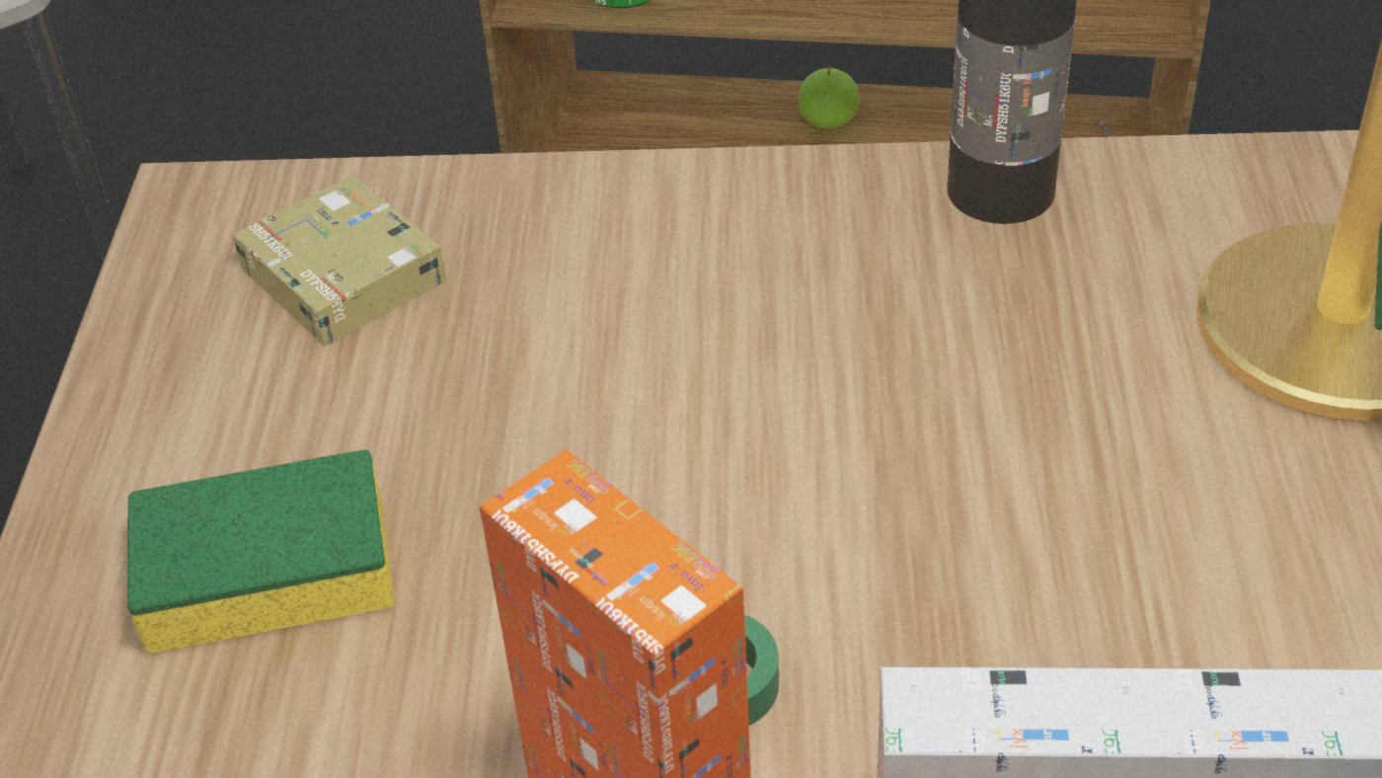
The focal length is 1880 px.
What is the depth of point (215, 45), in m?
2.817
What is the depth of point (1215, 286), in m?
0.964
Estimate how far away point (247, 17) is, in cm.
287.1
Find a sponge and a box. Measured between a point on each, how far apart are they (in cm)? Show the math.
Sponge: pixel (257, 551), depth ≈ 83.5 cm
Box: pixel (340, 259), depth ≈ 99.4 cm
Gap in the image plane ≈ 14.1 cm
Depth gap = 99.4 − 83.5 = 15.9 cm
Total distance = √(gap in the image plane² + depth gap²) = √(14.1² + 15.9²) = 21.3 cm
